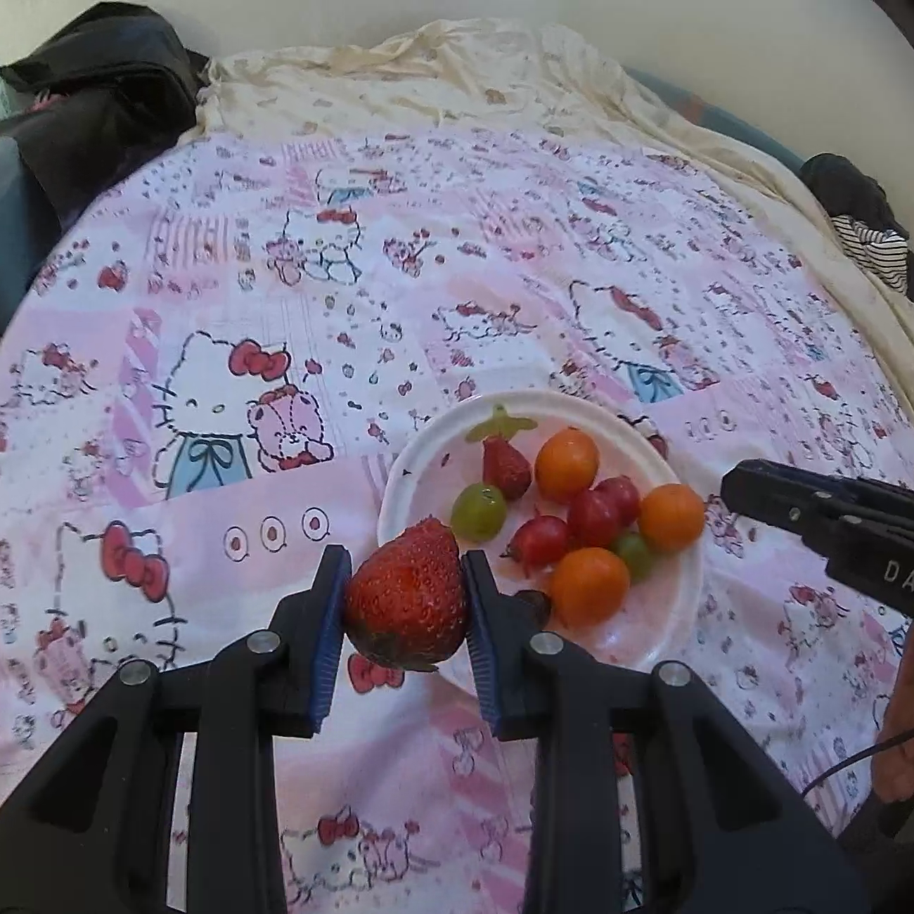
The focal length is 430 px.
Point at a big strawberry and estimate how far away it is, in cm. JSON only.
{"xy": [406, 602], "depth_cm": 9.4}
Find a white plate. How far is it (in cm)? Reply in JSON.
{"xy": [668, 625], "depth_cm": 20.0}
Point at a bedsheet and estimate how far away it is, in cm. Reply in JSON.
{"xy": [259, 296], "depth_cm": 31.3}
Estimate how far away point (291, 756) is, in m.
0.15
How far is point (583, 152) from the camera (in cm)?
60.8
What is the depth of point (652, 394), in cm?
28.9
